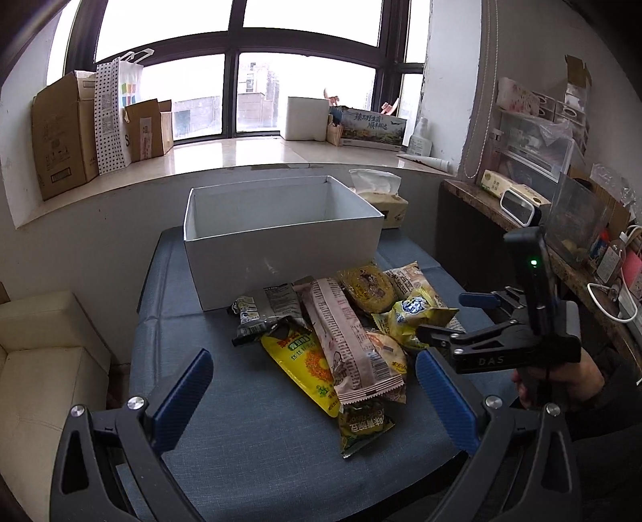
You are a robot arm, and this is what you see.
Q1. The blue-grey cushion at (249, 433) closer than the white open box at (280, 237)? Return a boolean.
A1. true

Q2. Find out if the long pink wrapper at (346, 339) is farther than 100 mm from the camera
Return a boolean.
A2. true

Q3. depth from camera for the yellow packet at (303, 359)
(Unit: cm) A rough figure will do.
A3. 27 cm

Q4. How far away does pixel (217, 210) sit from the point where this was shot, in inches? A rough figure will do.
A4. 18 in

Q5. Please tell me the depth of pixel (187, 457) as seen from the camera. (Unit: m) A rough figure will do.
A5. 0.18 m

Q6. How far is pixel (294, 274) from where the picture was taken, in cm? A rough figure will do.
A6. 36 cm

